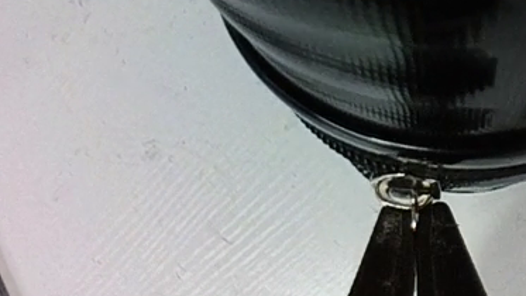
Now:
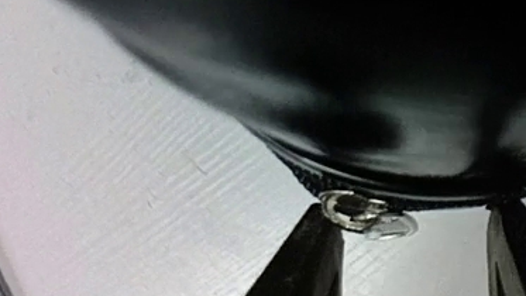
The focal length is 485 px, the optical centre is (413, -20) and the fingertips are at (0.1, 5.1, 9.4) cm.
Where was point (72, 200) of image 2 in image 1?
[102, 277]
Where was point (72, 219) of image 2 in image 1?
[103, 295]
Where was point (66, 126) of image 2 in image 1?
[92, 205]
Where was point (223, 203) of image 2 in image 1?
[250, 270]
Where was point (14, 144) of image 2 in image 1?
[42, 225]
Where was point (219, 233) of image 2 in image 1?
out of view
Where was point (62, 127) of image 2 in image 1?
[88, 207]
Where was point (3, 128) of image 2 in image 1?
[30, 210]
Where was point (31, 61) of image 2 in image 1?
[53, 145]
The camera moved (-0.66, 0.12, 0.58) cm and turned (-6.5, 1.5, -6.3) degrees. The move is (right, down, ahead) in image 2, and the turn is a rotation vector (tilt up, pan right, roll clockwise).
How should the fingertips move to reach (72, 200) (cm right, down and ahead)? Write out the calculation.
In image 1: (102, 277)
Lens distortion: too large to triangulate
Depth: about 18.2 cm
Right of the camera: about -16.9 cm
Down from the camera: about 10.9 cm
Offset = (right, down, depth) - fingertips = (-16.9, 10.9, 18.2) - (0.1, 5.1, 9.4) = (-17.0, 5.8, 8.8) cm
Would closing now pinch that exact spot? no
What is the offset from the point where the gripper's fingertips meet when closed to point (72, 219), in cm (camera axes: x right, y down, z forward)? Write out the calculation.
In image 1: (103, 295)
Lens distortion: too large to triangulate
Depth: about 17.8 cm
Right of the camera: about -16.8 cm
Down from the camera: about 11.8 cm
Offset = (right, down, depth) - fingertips = (-16.8, 11.8, 17.8) - (0.1, 5.1, 9.4) = (-16.9, 6.7, 8.4) cm
Would closing now pinch that exact spot? no
